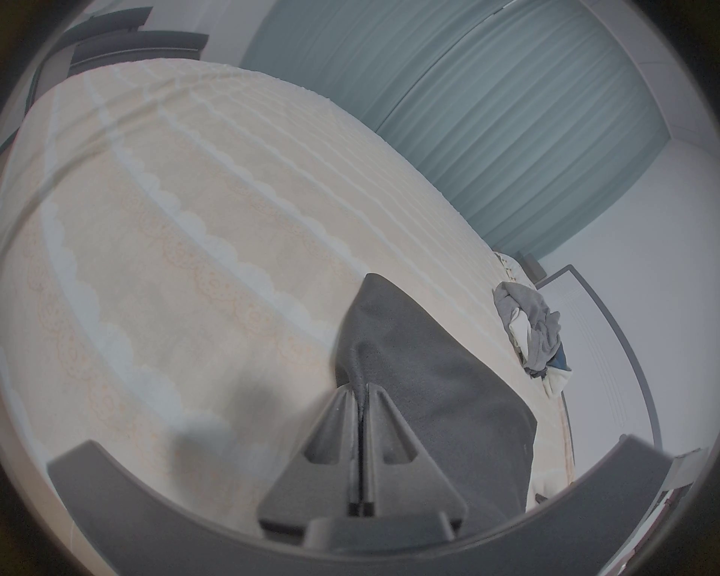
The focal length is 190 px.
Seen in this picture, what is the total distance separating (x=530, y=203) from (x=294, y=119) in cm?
170.3

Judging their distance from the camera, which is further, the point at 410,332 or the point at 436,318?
the point at 436,318

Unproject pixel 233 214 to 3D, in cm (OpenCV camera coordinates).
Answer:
(-9.0, -5.3, 11.9)

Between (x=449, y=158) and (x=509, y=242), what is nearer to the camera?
(x=449, y=158)

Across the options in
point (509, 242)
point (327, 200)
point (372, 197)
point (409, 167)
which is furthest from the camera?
point (509, 242)

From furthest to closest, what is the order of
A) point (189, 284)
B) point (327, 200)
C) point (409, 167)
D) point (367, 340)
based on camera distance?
point (409, 167) → point (327, 200) → point (367, 340) → point (189, 284)

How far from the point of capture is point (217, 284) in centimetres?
9.1

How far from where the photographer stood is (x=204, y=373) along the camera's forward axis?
6.7cm

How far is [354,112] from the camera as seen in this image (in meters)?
1.150

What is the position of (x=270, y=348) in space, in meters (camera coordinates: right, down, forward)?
(-0.046, 0.031, 0.093)

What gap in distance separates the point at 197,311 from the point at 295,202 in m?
0.130

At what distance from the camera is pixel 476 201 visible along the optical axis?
1.287 metres

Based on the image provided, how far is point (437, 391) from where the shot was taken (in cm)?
13.5

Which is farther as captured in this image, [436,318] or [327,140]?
[327,140]

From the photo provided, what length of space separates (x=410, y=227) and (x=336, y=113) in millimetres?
764

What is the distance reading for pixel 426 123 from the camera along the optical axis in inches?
42.42

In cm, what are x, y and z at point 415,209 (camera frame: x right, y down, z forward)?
(12.7, -18.0, 41.3)

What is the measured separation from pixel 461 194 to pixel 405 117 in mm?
705

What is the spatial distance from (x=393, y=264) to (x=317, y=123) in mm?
425

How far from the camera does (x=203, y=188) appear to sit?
112 mm

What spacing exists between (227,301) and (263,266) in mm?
33

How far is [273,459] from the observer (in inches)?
2.49

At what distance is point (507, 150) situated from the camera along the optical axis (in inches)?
38.59
